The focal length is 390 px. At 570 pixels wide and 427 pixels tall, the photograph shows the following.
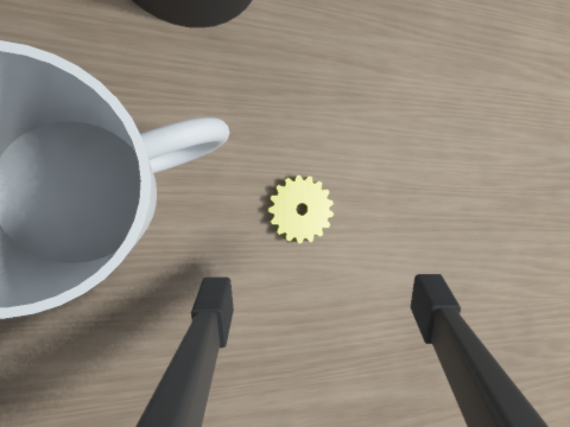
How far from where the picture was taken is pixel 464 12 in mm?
289

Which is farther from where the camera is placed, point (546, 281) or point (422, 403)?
point (546, 281)

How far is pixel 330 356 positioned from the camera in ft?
0.86

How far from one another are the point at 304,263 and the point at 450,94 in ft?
0.55

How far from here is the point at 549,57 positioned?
31.4 centimetres

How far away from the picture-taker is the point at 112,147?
21.8cm

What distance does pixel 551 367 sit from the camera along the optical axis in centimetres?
32.0

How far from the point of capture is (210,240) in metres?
0.24

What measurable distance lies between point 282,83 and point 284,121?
0.02 metres

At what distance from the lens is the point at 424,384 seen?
283mm

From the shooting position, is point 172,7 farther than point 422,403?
No

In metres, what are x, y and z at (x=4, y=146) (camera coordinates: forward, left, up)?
(0.200, 0.138, 0.033)

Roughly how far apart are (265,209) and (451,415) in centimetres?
21.2

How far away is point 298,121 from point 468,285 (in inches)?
7.01

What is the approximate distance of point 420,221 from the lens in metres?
0.28

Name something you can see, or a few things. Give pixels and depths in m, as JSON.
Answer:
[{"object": "mug", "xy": [32, 178], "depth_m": 0.208}, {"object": "gear", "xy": [289, 204], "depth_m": 0.242}]

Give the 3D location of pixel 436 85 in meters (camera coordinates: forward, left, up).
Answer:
(0.283, -0.111, 0.093)
